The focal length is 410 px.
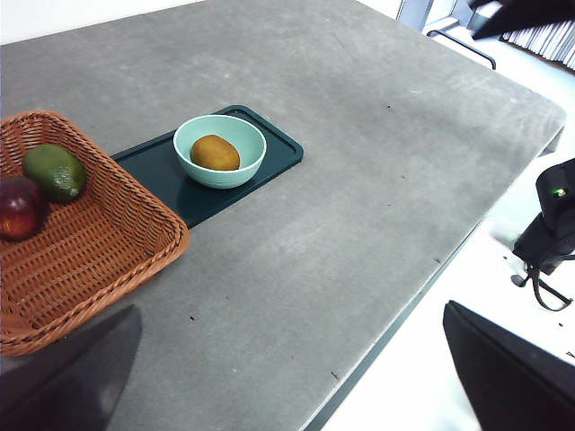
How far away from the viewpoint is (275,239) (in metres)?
0.52

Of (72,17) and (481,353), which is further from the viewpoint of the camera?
(72,17)

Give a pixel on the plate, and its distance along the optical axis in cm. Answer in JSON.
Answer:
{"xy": [279, 153], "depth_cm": 62.8}

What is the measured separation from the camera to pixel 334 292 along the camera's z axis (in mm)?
479

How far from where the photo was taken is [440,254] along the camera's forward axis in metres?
0.55

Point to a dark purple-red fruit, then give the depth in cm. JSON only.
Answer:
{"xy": [18, 209], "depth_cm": 41.5}

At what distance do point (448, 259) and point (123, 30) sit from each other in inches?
28.78

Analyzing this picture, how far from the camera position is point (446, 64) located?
0.94 meters

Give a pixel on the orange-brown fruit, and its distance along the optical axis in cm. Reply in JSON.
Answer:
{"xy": [214, 151], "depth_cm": 53.6}

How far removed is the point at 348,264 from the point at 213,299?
0.560ft

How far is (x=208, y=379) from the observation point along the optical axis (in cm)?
39.1

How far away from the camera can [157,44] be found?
0.79 metres

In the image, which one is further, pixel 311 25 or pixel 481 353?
pixel 311 25

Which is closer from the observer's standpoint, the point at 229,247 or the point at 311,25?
the point at 229,247

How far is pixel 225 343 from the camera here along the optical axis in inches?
16.42

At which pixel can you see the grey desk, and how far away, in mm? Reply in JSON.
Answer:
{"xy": [359, 180], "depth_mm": 622}

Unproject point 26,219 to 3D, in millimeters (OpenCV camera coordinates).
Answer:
(-277, 4, 423)

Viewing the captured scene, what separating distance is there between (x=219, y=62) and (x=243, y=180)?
35.0 cm

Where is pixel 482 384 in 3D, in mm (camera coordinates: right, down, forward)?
(46, 42, 101)

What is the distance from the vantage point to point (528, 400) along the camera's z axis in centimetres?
8.4

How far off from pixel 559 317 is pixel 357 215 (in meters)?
0.28

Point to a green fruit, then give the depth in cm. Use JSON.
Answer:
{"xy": [57, 171], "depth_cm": 45.6}

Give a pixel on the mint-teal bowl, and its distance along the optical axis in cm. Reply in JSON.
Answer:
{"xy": [223, 176], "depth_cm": 52.0}
